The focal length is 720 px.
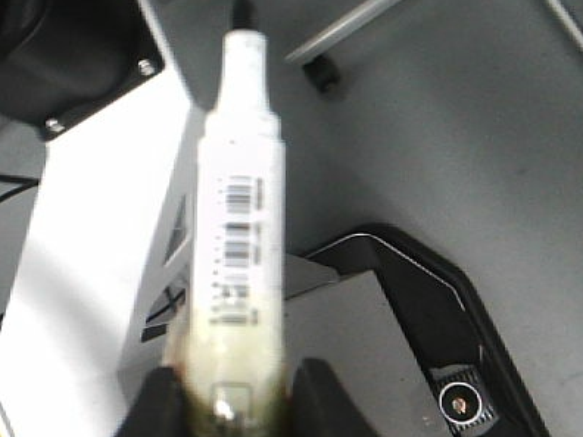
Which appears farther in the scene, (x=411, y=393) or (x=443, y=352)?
(x=443, y=352)

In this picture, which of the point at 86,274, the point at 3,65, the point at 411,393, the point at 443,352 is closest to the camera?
the point at 3,65

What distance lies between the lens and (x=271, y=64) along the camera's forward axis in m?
1.209

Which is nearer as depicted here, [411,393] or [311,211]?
[411,393]

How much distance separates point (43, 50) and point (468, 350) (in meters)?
0.776

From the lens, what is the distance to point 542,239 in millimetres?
1033

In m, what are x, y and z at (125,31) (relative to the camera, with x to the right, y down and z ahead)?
(-0.094, -0.106, 0.405)

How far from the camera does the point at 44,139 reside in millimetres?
441

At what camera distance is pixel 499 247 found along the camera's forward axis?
1052 mm

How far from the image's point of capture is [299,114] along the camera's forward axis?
118.8cm

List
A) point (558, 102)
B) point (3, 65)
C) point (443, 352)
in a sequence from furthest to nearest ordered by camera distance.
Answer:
point (558, 102) → point (443, 352) → point (3, 65)

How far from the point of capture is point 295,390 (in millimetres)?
104

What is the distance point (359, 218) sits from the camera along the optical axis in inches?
44.57

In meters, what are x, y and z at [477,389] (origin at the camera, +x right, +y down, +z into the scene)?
(0.226, 0.209, 0.902)

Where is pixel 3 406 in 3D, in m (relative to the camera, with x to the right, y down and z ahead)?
(-0.209, 0.137, 0.513)

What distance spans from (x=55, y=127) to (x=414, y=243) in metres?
0.725

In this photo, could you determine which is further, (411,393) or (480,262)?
(480,262)

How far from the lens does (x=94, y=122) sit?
0.426m

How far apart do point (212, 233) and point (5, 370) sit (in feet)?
1.513

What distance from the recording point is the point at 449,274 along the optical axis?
1038mm

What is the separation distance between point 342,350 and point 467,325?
280 millimetres

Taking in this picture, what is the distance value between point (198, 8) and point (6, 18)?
97.2 centimetres

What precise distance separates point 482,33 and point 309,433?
1085 millimetres
